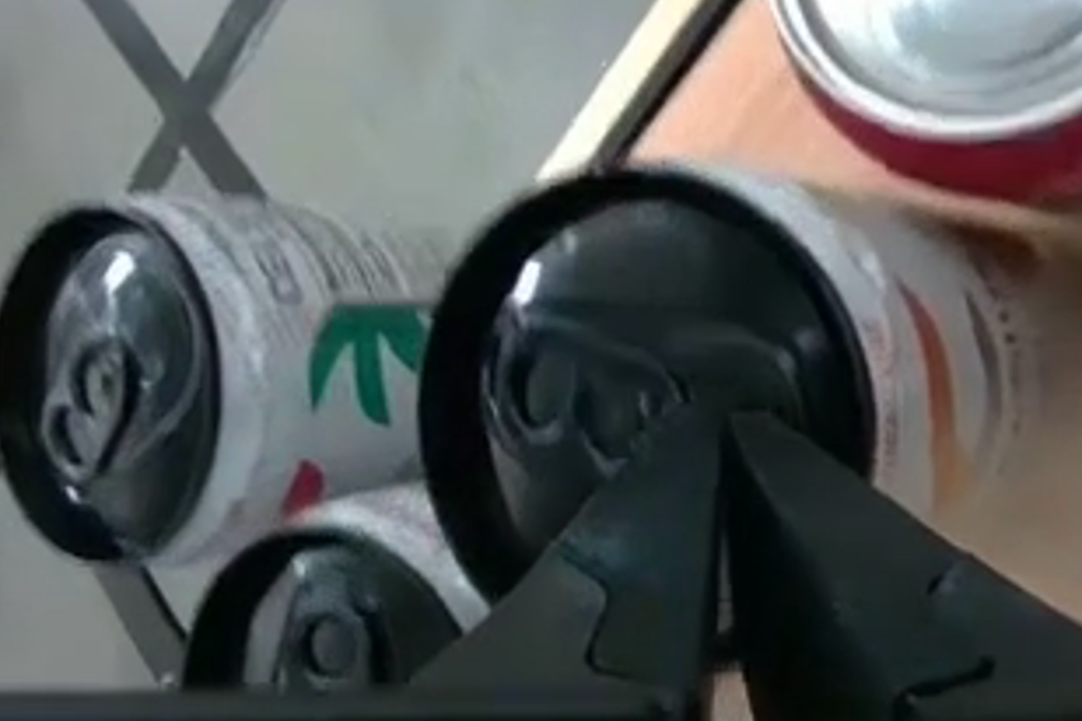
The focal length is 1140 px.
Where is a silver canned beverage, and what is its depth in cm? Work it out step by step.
Pixel: (211, 320)
Endpoints: (208, 554), (226, 200)
Size in pixels = √((226 − 208)² + (554 − 200)²) = 354 px
Physical size ≈ 5.1 cm
Depth = focal length × physical size ÷ size in pixels = 1140 × 5.1 ÷ 354 = 16.4 cm
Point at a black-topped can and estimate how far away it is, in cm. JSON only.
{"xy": [337, 603], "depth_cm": 13.8}
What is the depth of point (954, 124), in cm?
13.0
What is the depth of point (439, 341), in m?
0.12
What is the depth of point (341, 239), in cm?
18.1
